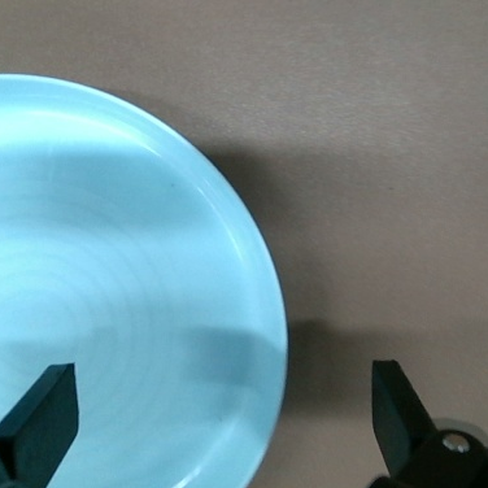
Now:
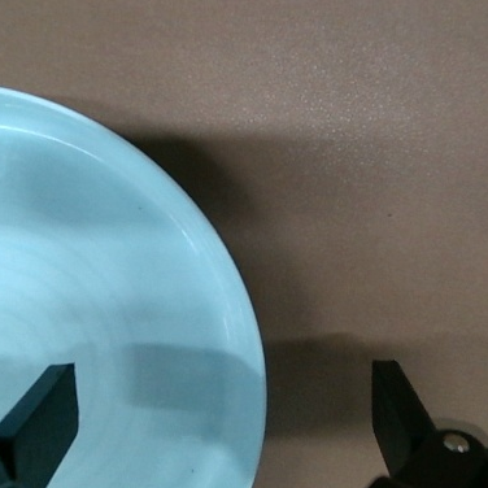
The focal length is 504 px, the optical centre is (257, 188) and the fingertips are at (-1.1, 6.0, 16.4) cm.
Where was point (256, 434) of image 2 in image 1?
[273, 407]
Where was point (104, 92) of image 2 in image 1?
[140, 84]
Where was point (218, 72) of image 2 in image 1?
[239, 65]
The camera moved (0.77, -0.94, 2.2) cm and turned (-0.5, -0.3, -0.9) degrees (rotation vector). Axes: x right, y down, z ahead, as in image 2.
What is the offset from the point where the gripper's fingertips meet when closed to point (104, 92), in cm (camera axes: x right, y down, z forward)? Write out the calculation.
In image 1: (140, 84)
Lens distortion: small
Corrected for the turn = (140, 84) rotated by (0.5, 0.3, 0.9) degrees = (144, 78)
Parallax in x = 144 - 104 = 40 px
Pixels from centre = 144 - 257 = -113 px
Depth = (focal length * move right - pixels from centre * move ahead) / parallax = (504 * 0.77 - (-113) * 2.2) / 40 = (388.08 - (-248.6)) / 40 = 636.68 / 40 = 15.9 cm
Right of the camera = (x - centre x) * depth / focal length = (104 - 257) * 15.9 / 504 = -4.8 cm
Down from the camera = (y - centre y) * depth / focal length = (92 - 188) * 15.9 / 504 = -3.0 cm
From the fingertips = (right, down, depth) - fingertips = (-4.8, -3.0, 15.9) - (-1.1, 6.0, 16.4) = (-3.7, -9.0, -0.5) cm
Would closing now pinch that exact spot? no
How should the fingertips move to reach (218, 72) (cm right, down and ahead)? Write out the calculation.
In image 1: (239, 65)
Lens distortion: small
Corrected for the turn = (239, 65) rotated by (0.5, 0.3, 0.9) degrees = (244, 60)
Parallax in x = 244 - 218 = 26 px
Pixels from centre = 244 - 257 = -13 px
Depth = (focal length * move right - pixels from centre * move ahead) / parallax = (504 * 0.77 - (-13) * 2.2) / 26 = (388.08 - (-28.6)) / 26 = 416.68 / 26 = 16.0 cm
Right of the camera = (x - centre x) * depth / focal length = (218 - 257) * 16.0 / 504 = -1.2 cm
Down from the camera = (y - centre y) * depth / focal length = (72 - 188) * 16.0 / 504 = -3.7 cm
From the fingertips = (right, down, depth) - fingertips = (-1.2, -3.7, 16.0) - (-1.1, 6.0, 16.4) = (-0.1, -9.7, -0.4) cm
Would closing now pinch that exact spot? no
